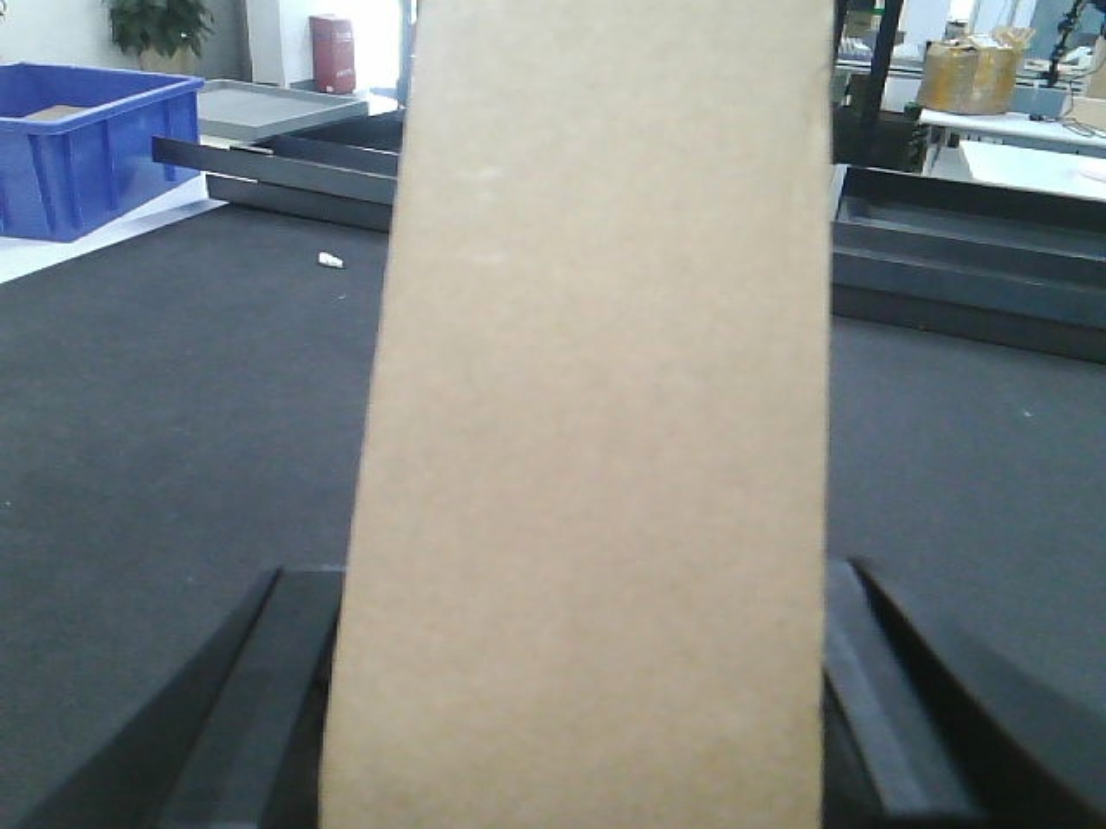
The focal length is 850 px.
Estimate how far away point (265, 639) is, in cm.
9.1
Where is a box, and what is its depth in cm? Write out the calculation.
Location: (597, 434)
Opposite edges: (368, 410), (826, 418)
Size in pixels = sqrt((826 - 368)**2 + (418 - 410)**2) = 458 px
True size ~ 4.6 cm
Distance = focal length * true size / size in pixels = 850 * 4.6 / 458 = 8.5 cm
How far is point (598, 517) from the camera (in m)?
0.084
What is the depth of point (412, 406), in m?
0.086
